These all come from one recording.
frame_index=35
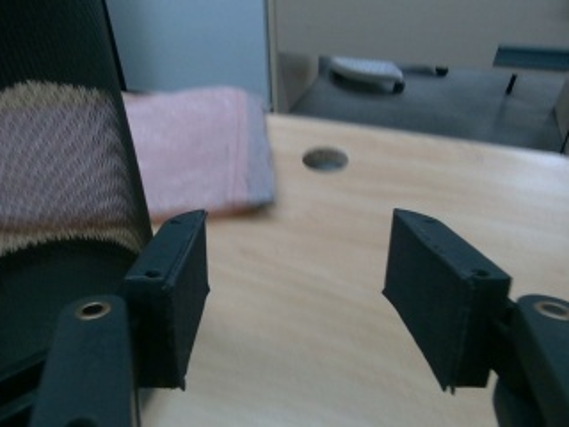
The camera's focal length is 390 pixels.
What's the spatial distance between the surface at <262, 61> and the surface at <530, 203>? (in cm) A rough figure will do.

about 142 cm

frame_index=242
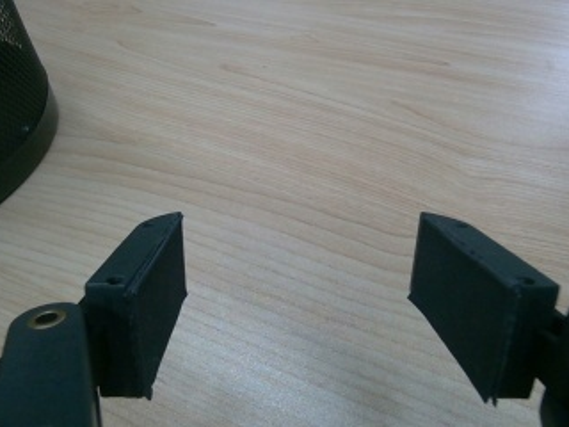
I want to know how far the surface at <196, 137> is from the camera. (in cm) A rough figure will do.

about 22 cm

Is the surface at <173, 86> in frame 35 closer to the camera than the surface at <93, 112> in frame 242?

nope

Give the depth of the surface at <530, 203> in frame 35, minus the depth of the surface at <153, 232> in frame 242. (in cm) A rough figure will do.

28 cm

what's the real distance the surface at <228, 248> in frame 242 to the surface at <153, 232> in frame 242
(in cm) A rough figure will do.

about 8 cm

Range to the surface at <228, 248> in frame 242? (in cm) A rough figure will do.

about 17 cm

